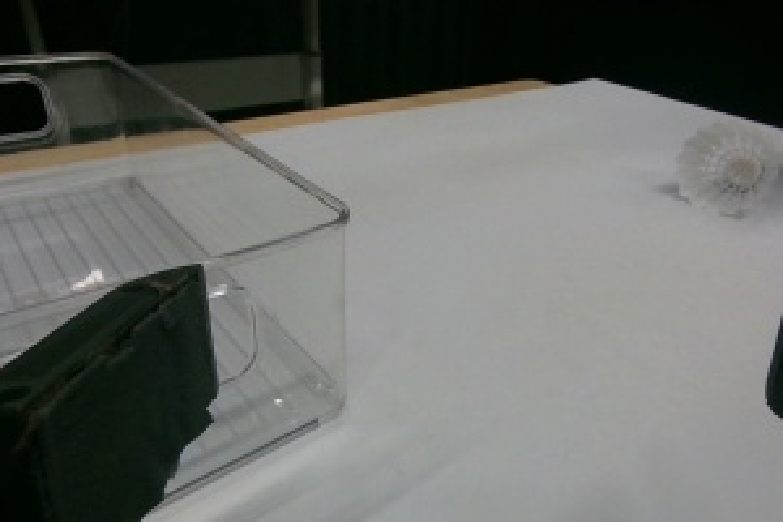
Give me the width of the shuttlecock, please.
About 61mm.
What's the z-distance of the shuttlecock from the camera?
Its depth is about 396mm.
